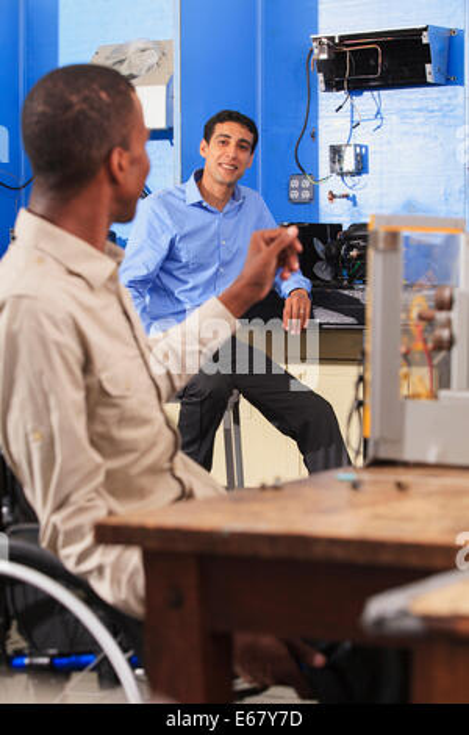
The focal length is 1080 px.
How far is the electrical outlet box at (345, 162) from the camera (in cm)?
527.7
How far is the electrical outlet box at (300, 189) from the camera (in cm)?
544.5
